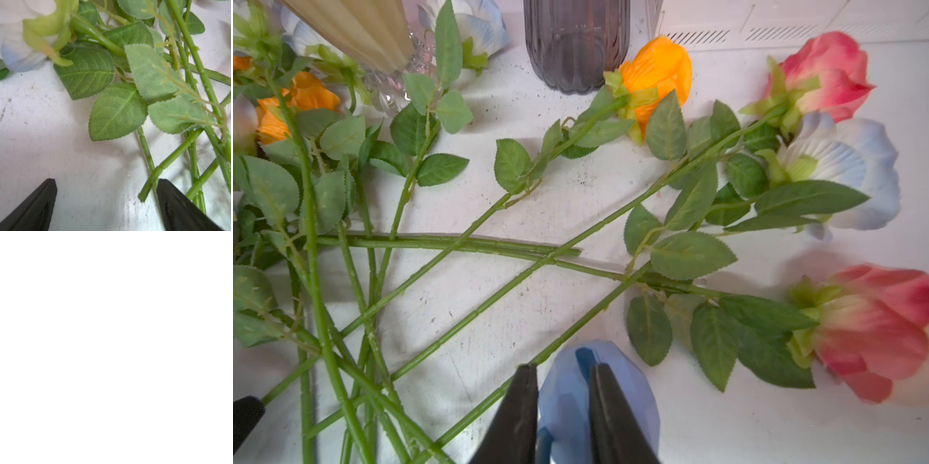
What's the distance from my viewpoint to the white-blue rose near (15, 50) in m? Number only. -> 0.071
how much to nudge the hand left or right for the white-blue rose near (15, 50)
(in m) Number only. Use signs: + is left. -> 0.050
Wrist camera view: which way, up or down, to aim the gripper at the white-blue rose near (15, 50)? -> up
